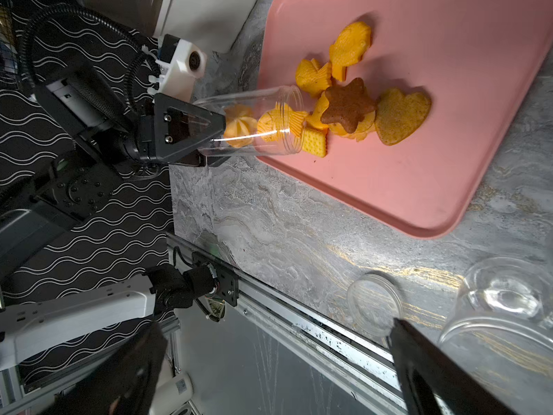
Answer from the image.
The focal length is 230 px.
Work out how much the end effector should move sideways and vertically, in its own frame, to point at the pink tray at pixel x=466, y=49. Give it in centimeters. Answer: 15.7 cm to the right and 10.9 cm up
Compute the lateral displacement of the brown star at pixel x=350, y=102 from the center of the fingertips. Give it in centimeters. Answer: 6.9 cm to the right
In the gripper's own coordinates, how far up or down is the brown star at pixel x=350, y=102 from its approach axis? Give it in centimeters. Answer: 6.8 cm up
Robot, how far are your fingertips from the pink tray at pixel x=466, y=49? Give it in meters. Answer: approximately 0.256 m
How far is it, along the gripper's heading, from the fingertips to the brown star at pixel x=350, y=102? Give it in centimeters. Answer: approximately 18.6 cm
